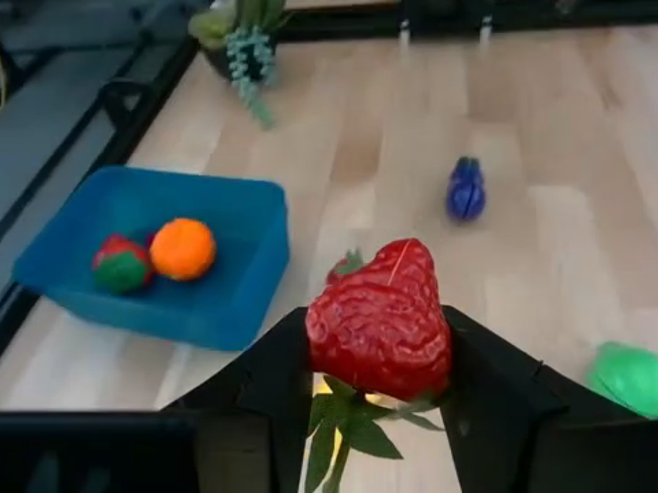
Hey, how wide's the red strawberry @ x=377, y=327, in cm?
approximately 2.7 cm

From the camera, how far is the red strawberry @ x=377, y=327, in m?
approximately 0.087 m

